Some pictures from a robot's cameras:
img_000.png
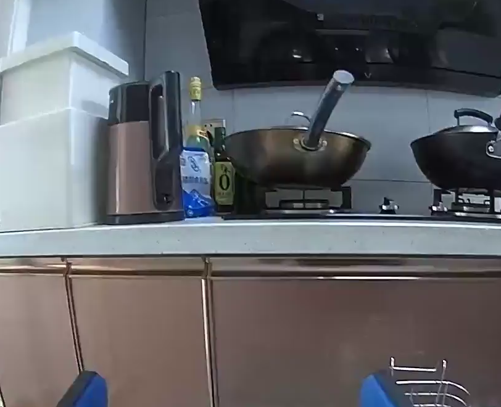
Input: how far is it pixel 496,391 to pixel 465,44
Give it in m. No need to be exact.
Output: about 0.93 m
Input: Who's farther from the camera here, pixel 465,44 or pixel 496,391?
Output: pixel 465,44
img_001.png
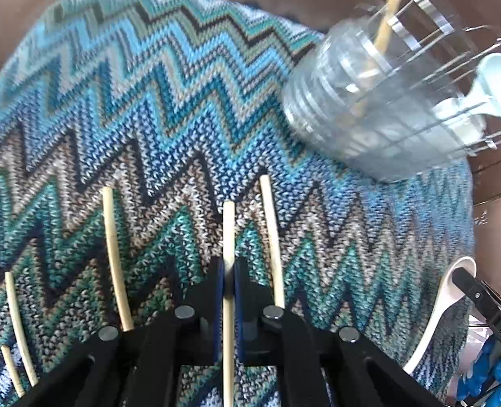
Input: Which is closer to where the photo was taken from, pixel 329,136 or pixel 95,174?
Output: pixel 95,174
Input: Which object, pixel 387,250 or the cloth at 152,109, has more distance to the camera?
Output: pixel 387,250
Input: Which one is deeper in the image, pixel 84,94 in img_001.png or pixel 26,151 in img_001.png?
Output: pixel 84,94 in img_001.png
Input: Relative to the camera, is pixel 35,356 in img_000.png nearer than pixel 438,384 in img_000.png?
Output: no
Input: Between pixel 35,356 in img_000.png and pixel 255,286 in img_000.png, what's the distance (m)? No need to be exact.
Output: about 0.48 m
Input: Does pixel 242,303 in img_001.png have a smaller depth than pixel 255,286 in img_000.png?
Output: yes
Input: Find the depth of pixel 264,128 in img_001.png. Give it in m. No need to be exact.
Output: about 0.17 m
